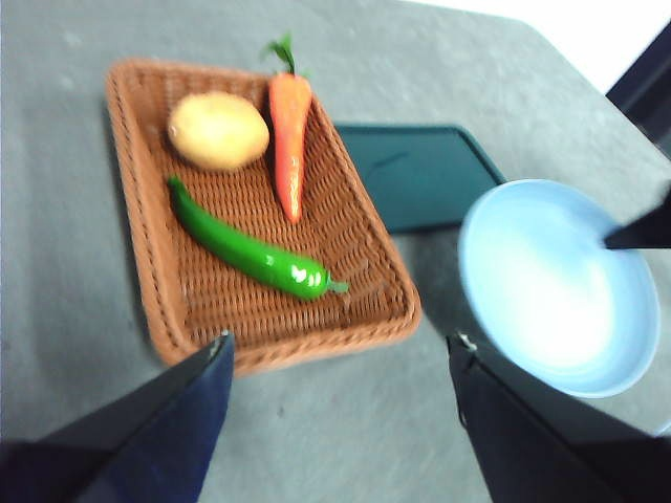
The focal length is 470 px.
Set the gripper width for the plate located at (567, 304): how wide is it in cm? No need to be exact. Format: JSON

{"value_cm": 19}

open gripper how much for the potato located at (217, 130) in cm? No need to be exact. Format: JSON

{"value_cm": 8}

Let me know the depth of the basket located at (196, 298). (Unit: cm) No need to be exact. Format: JSON

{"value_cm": 35}

The pepper located at (297, 275) or the plate located at (567, 304): which one is farther away from the camera? Format: JSON

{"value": "plate"}

